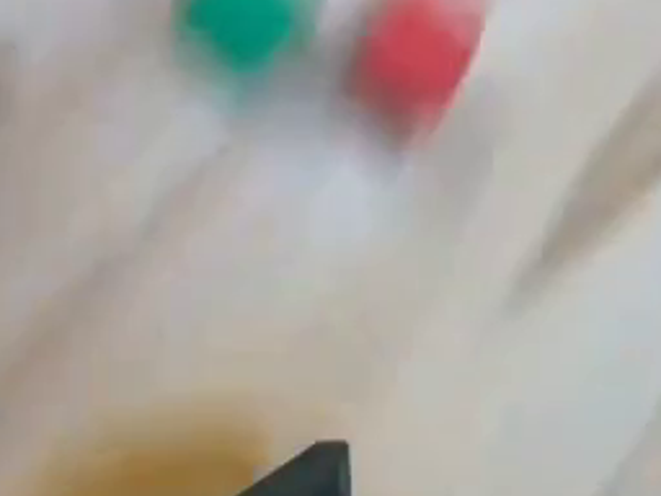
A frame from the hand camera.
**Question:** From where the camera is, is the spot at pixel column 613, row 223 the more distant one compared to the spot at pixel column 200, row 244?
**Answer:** yes

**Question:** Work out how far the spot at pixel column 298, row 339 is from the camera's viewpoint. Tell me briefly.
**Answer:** Depth: 26.5 centimetres.

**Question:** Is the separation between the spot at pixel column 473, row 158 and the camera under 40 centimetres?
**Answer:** yes

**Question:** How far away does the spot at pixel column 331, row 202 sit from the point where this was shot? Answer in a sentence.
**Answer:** The spot at pixel column 331, row 202 sits about 27.3 centimetres away.

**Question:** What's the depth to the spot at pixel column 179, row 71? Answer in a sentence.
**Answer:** The depth is 26.5 centimetres.

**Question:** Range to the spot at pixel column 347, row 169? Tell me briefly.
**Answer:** 27.6 centimetres, roughly.

